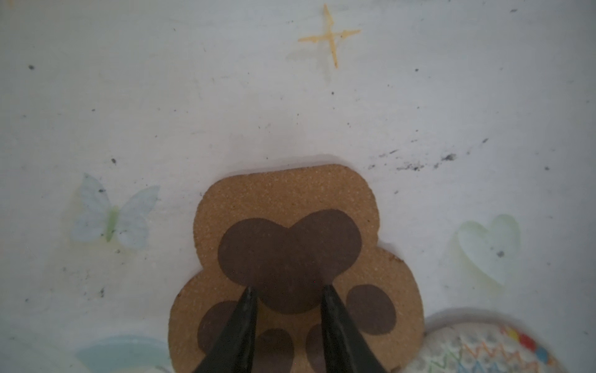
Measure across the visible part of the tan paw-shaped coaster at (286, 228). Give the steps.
Physical span: about 10.1 cm
Edges: (198, 273), (406, 265)
Span in pixels = sqrt((406 - 198)^2 + (273 - 265)^2) = 208 px
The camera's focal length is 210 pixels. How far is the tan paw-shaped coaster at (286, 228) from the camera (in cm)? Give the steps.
Depth = focal length * physical span / span in pixels = 210 * 10.1 / 208 = 10.2 cm
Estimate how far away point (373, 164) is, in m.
0.112
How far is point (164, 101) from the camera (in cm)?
11.3
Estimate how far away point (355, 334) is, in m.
0.068
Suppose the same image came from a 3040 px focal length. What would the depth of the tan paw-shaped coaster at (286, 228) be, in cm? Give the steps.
Depth = focal length * physical span / span in pixels = 3040 * 10.1 / 208 = 147.6 cm
